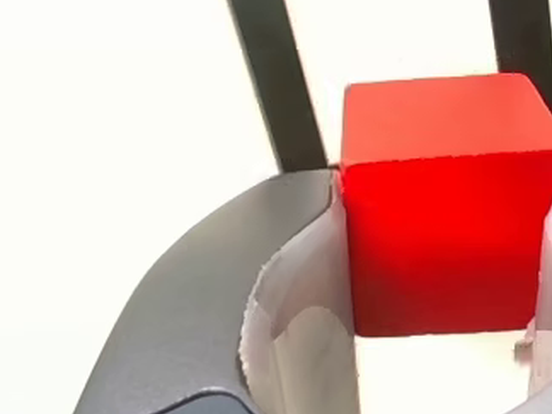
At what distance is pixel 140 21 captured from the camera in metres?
0.221

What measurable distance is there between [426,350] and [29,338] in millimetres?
163

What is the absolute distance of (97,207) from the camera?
0.827 feet

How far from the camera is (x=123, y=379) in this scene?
0.078 meters

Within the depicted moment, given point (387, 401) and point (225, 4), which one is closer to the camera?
point (225, 4)

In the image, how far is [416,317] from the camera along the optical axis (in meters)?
0.115

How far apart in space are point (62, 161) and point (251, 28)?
0.084m

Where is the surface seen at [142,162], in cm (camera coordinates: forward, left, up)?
(24.2, 4.7, 1.5)

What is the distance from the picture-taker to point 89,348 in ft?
0.921

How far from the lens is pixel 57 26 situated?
0.742 ft

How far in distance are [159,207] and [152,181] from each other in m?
0.010

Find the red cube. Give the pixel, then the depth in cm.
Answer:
(452, 196), 10.7 cm

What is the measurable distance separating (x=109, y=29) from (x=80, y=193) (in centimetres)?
6.1

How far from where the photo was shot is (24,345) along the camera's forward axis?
0.932 ft

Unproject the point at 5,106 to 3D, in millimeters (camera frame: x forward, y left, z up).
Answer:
(240, 92, 34)

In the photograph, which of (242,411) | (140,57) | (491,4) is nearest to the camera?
(242,411)

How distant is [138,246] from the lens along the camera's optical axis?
0.843ft

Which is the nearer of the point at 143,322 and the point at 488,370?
the point at 143,322
